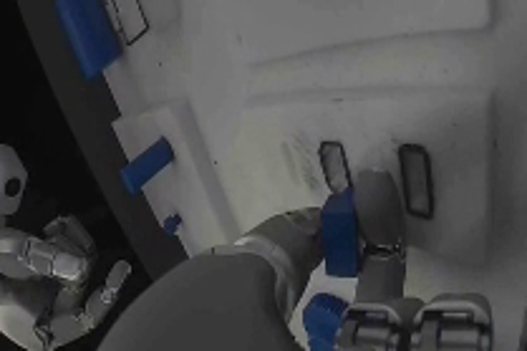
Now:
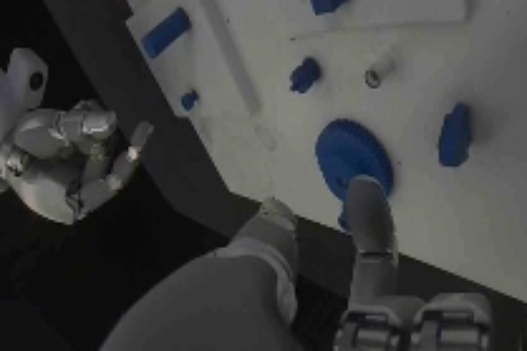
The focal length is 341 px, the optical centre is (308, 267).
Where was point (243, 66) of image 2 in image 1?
[229, 213]
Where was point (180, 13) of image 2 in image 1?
[164, 144]
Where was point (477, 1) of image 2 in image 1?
[500, 242]
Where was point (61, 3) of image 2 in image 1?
[56, 73]
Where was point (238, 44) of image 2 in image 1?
[224, 190]
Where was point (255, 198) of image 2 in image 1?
hidden
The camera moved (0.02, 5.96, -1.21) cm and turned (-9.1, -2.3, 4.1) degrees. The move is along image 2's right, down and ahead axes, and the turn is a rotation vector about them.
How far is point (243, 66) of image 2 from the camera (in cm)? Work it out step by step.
In image 1: (229, 213)
Lens distortion: too large to triangulate
Estimated depth ≈ 24.4 cm
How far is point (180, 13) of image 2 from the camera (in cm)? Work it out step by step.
In image 1: (164, 144)
Lens distortion: too large to triangulate
Estimated depth ≈ 21.9 cm
